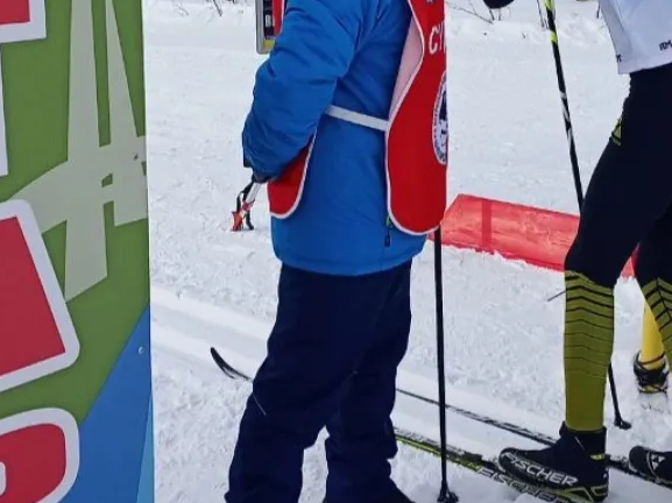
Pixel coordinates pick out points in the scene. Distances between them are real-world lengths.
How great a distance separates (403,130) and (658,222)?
112 centimetres

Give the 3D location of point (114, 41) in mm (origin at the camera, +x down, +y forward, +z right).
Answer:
(-375, 1896, -394)

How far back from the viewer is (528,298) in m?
4.63

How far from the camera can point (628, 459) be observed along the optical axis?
338 centimetres

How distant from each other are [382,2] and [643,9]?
0.94 meters

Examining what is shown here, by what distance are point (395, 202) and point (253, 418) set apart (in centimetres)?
61

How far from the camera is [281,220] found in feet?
7.88

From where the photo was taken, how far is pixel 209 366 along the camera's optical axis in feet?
13.1

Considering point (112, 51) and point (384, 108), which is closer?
point (112, 51)

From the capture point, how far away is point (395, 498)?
118 inches

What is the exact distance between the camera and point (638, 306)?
4.50 metres

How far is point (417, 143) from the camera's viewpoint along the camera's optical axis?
2.40 metres

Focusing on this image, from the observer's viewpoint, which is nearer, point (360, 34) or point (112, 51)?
point (112, 51)

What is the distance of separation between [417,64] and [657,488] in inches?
64.1

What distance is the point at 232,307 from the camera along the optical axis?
178 inches

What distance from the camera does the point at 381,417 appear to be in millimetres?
2911

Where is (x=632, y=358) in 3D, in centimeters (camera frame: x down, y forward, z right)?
(40, 408, 112)

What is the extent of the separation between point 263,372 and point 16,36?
1.05 metres

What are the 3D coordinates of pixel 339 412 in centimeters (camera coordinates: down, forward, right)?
(42, 291, 1)

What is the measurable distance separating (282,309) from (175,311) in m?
2.09
